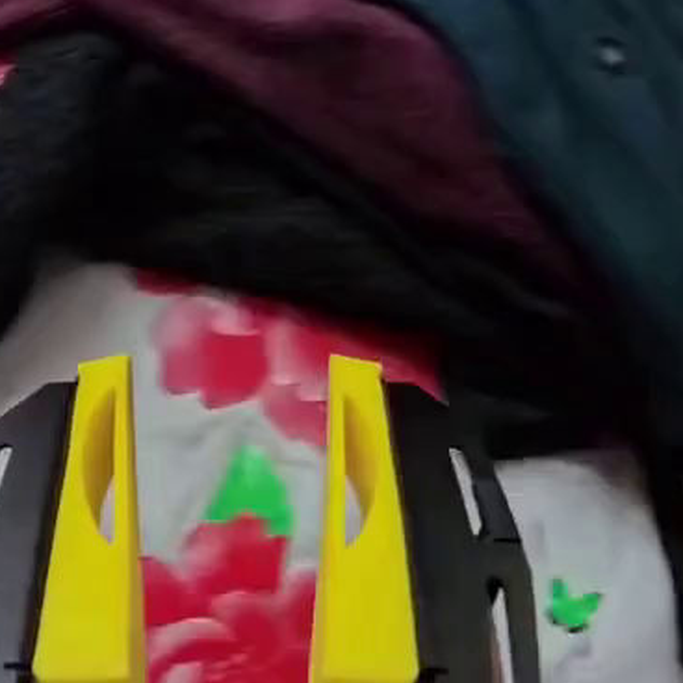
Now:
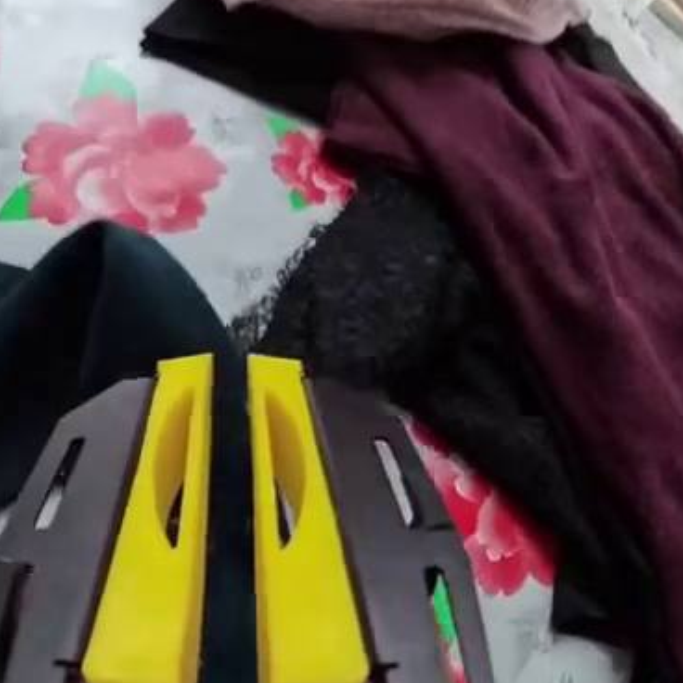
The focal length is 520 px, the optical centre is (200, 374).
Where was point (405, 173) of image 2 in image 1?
[57, 22]
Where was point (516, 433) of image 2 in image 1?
[285, 224]
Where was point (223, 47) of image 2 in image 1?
out of view
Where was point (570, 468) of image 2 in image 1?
[397, 237]
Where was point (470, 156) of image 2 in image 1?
out of view
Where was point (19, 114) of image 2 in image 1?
out of view
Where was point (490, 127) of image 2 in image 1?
out of view
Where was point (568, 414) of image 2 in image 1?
[356, 168]
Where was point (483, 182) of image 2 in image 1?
out of view
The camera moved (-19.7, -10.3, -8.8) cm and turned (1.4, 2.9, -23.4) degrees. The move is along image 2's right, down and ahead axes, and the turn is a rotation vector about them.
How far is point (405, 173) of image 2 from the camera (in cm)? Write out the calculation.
In image 1: (57, 22)
Lens distortion: too large to triangulate
Depth by eye ≈ 42.2 cm
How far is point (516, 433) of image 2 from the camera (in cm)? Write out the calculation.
In image 1: (285, 224)
Lens distortion: too large to triangulate
Depth by eye ≈ 38.0 cm
